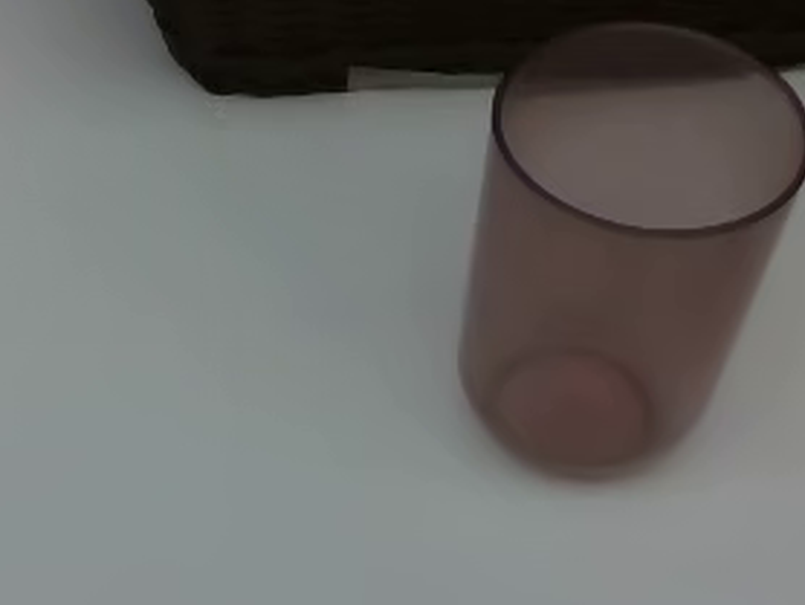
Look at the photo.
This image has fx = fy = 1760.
the cup how wide
Use inches. Tell me briefly.
Roughly 2.6 inches.

Guess the length of the cup. Use inches. Tell me briefly.
close to 4.3 inches

What's the camera depth reading for the cup in inches? Answer in a sentence.
That's 14.6 inches.

